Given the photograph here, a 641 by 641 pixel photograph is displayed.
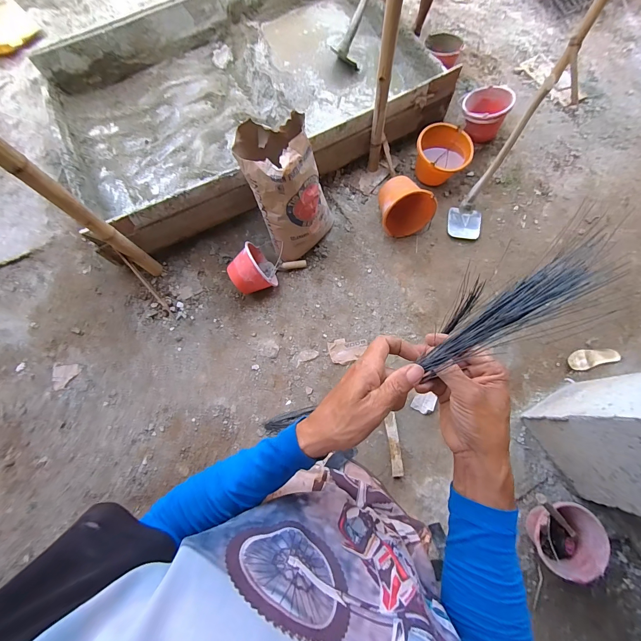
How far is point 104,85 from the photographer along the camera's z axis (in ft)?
6.20

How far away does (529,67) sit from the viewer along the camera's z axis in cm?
193.0

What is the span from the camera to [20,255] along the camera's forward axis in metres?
1.63

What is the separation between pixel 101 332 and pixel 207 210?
0.81 meters

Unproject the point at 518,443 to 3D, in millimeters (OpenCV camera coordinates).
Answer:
(826, 515, 1301)

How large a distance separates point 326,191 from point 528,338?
1.25 m

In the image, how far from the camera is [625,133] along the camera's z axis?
6.066ft

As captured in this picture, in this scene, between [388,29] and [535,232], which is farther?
[535,232]

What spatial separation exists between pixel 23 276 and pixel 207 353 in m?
1.07

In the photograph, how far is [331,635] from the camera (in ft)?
0.77

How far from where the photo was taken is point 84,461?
141.0 cm

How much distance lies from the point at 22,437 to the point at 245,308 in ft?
3.98

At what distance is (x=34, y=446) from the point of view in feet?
4.79

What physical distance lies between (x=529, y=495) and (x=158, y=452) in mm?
1581

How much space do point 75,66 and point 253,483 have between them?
254.3 cm

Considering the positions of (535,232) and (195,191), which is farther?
(535,232)

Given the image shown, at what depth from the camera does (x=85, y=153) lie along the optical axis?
1.72 metres

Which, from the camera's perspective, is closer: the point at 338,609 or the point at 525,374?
the point at 338,609

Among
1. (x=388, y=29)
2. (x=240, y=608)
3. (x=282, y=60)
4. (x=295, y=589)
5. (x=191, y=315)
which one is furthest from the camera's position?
(x=282, y=60)

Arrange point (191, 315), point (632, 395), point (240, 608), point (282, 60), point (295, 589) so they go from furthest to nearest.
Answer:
1. point (282, 60)
2. point (191, 315)
3. point (632, 395)
4. point (295, 589)
5. point (240, 608)

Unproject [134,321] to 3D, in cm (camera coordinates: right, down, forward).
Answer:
(-92.5, 0.7, 155.2)

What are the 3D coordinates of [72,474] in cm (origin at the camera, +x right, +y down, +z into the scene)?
(-113.9, 70.8, 143.3)

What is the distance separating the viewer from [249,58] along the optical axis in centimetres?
187.1
